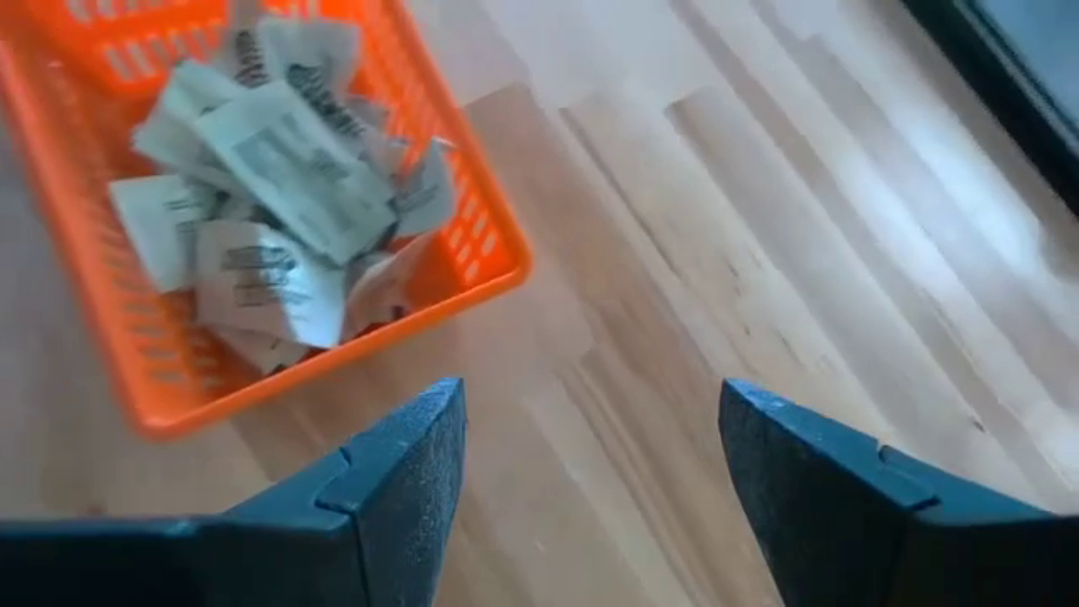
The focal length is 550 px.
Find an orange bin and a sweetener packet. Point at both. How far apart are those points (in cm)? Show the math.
Orange bin: at (91, 51), depth ≈ 18.5 cm
Sweetener packet: at (267, 287), depth ≈ 16.8 cm
Gap in the image plane ≈ 10.7 cm
Depth gap = 18.5 - 16.8 = 1.7 cm
Total distance = √(gap in the image plane² + depth gap²) = √(10.7² + 1.7²) = 10.8 cm
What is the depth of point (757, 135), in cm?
27.1
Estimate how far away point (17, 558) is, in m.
0.036
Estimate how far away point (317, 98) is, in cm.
18.8
